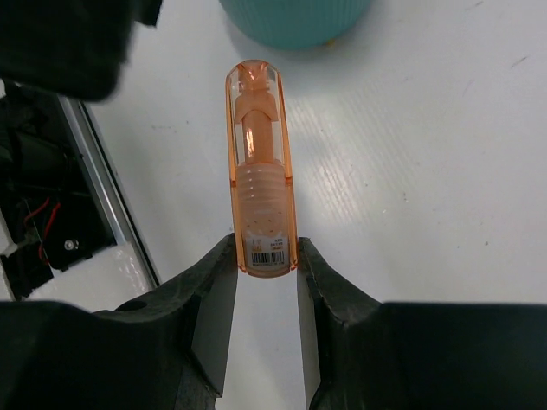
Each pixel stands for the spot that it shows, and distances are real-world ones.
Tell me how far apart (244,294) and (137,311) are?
252mm

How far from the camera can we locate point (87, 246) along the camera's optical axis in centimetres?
33.7

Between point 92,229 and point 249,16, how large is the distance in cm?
24.7

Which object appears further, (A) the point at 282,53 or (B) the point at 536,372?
(A) the point at 282,53

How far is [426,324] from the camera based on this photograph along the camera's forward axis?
1.26 inches

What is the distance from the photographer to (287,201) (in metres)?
0.137

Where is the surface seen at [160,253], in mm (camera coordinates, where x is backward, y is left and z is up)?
(-333, 110, -48)

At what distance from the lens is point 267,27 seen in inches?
10.63

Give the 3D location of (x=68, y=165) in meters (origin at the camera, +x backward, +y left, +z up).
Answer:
(-0.341, 0.205, 0.040)

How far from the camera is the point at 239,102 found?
127mm

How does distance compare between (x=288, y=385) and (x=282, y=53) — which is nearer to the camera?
(x=288, y=385)

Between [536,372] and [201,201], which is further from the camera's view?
[201,201]

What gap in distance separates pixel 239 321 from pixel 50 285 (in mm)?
199

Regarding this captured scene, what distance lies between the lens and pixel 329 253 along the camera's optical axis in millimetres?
304

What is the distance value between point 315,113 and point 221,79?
0.332 ft

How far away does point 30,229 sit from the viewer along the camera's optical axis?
1.167 ft

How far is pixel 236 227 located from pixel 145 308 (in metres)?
0.068

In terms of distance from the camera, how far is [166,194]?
0.337 metres

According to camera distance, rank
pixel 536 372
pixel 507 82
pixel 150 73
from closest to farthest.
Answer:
1. pixel 536 372
2. pixel 507 82
3. pixel 150 73

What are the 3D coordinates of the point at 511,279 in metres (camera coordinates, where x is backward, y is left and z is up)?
(-0.276, -0.198, -0.062)

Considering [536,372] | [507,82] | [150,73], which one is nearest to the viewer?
[536,372]

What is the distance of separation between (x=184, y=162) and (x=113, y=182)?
3.12 inches

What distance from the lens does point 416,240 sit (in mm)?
292
